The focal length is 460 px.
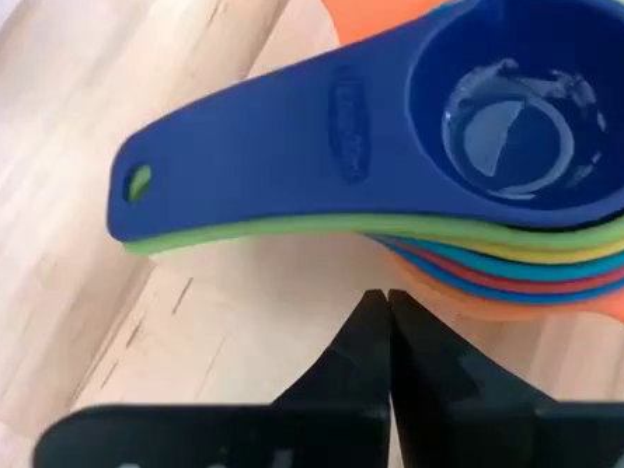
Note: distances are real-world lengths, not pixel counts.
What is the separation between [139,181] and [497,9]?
87 millimetres

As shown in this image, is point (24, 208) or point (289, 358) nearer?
point (289, 358)

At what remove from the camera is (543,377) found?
132 mm

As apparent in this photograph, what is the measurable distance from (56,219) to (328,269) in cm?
11.6

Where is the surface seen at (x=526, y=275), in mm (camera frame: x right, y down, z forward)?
(39, 8, 80)

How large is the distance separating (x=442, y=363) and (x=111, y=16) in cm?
22.9

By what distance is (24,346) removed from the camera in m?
0.18

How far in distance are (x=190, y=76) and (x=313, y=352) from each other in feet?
0.42

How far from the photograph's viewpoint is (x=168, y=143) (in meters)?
0.11

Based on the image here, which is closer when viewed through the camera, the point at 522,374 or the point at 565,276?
the point at 565,276

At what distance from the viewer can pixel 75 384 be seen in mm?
167

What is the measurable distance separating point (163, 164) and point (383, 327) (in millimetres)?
61

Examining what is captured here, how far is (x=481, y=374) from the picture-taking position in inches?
2.51

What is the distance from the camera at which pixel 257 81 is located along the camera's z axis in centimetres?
10.1

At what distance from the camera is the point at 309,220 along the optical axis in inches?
3.51

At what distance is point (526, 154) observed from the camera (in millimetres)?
91

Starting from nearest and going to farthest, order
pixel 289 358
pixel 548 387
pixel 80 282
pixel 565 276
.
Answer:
pixel 565 276
pixel 548 387
pixel 289 358
pixel 80 282

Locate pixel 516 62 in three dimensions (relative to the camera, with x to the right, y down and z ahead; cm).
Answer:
(4.4, -3.7, 9.3)

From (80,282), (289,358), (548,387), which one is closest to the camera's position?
(548,387)

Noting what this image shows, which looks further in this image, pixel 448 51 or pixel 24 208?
pixel 24 208

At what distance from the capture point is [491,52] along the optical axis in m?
0.09

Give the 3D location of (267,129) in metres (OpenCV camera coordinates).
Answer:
(-0.009, -0.022, 0.096)

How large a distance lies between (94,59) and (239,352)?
154 mm
